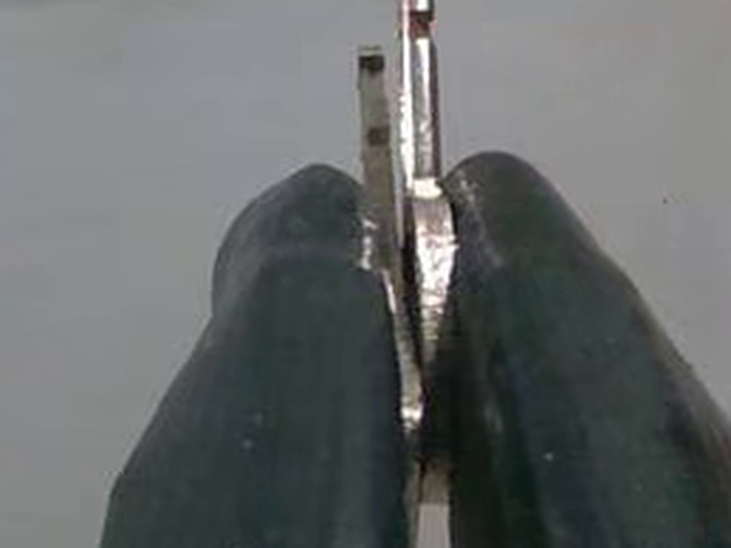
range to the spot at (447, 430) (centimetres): 7.9
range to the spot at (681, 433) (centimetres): 6.7
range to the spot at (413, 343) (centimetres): 8.2
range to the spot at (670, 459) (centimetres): 6.5
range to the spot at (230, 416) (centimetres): 6.6
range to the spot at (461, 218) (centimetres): 8.6
